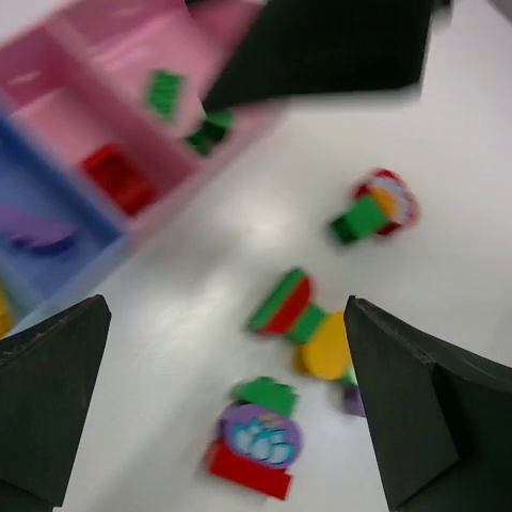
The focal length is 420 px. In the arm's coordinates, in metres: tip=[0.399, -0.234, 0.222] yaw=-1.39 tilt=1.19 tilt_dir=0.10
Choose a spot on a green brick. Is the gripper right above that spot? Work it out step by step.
Green brick: at (312, 317)
Going straight down, the gripper lands at: (182, 355)
Error right in the picture ≈ 0.104 m
Error up in the picture ≈ 0.030 m
Picture right, in the arm's axes = (cos(yaw), sin(yaw)) = (cos(-1.39), sin(-1.39)) = (0.180, -0.984)
Picture up, in the arm's axes = (-sin(yaw), cos(yaw)) = (0.984, 0.180)
Move = error right × picture right + error up × picture up = 0.104 × (0.180, -0.984) + 0.030 × (0.984, 0.180) = (0.048, -0.097) m
New position = tip + move = (0.399, -0.234) + (0.048, -0.097) = (0.447, -0.331) m
Length of the move = √(0.048² + (-0.097)²) = 0.108 m
Lined up (within 0.02 m)? 0.108 ≥ 0.02, so no
